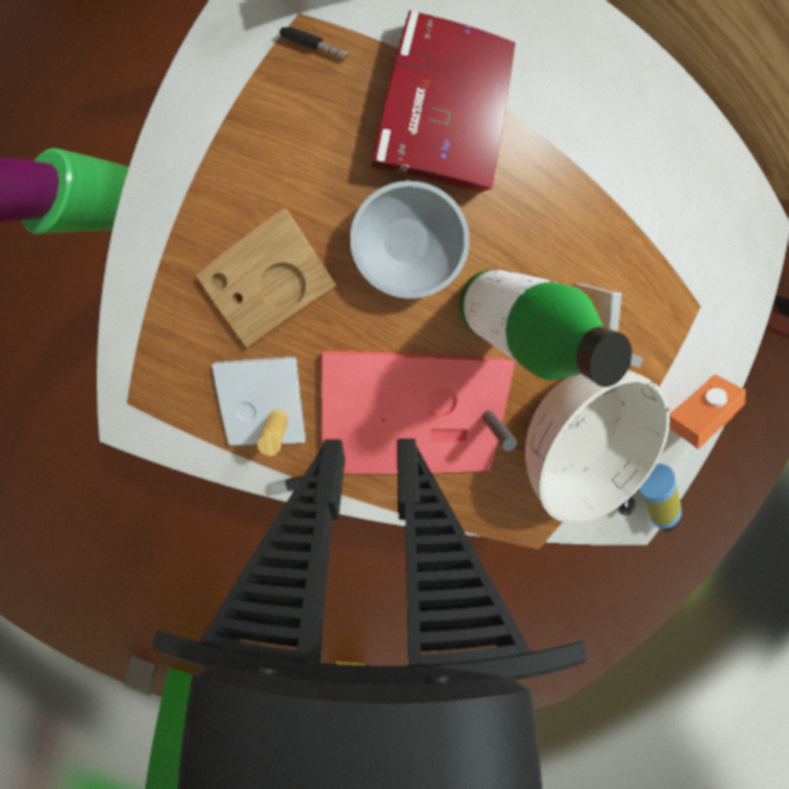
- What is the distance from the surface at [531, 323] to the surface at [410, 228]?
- 15 cm
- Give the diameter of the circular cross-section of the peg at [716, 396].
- 3 cm
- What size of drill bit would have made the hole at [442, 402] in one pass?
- 3 cm
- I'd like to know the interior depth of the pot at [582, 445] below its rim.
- 7 cm
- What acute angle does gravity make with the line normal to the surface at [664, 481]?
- 89°
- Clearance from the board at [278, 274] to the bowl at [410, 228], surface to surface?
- 3 cm
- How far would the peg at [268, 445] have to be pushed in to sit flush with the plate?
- 5 cm
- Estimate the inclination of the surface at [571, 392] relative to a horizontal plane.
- 82°
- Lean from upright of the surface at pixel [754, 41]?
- 0°
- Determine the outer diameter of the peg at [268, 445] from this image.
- 2 cm
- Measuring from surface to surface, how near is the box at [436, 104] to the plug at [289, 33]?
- 4 cm
